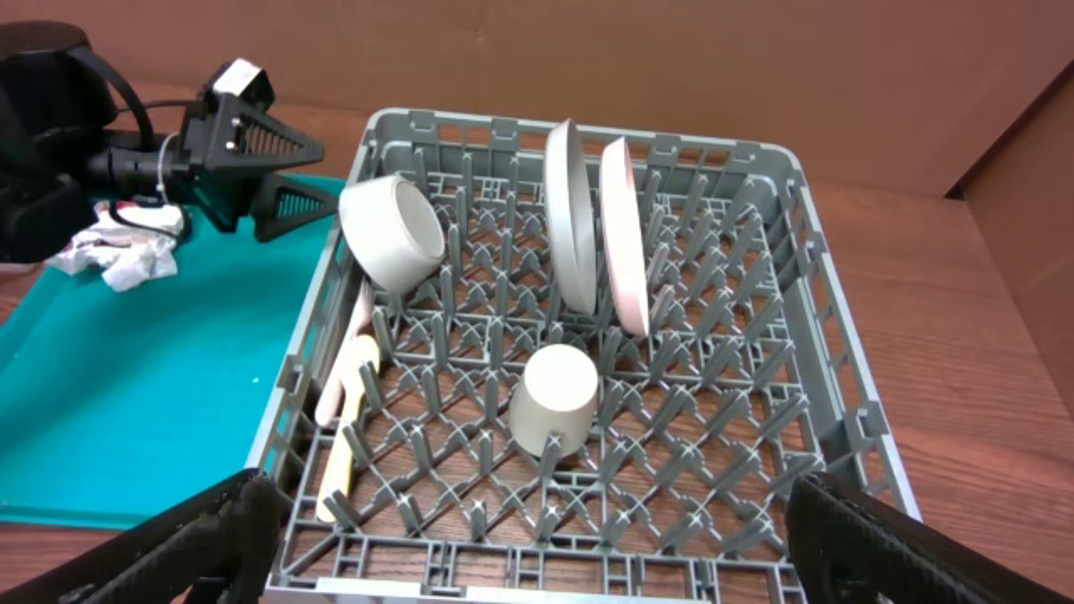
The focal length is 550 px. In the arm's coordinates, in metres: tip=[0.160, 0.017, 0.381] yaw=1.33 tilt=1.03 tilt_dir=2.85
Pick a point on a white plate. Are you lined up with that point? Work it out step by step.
White plate: at (568, 207)
Going straight down, the gripper lands: below the image
Gap right in the image ≈ 0.042 m
Gap up in the image ≈ 0.276 m
Image right, in the arm's axes = (cos(yaw), sin(yaw)) = (cos(1.33), sin(1.33)) = (0.238, 0.971)
Image up, in the arm's axes = (-sin(yaw), cos(yaw)) = (-0.971, 0.238)
Move = gap right * image right + gap up * image up = 0.042 * (0.238, 0.971) + 0.276 * (-0.971, 0.238) = (-0.258, 0.106) m
Goal = tip + move = (0.160, 0.017) + (-0.258, 0.106) = (-0.098, 0.123) m
Length of the move = sqrt((-0.258)^2 + 0.106^2) = 0.279 m
Lined up (within 0.02 m)? 0.279 >= 0.02, so no
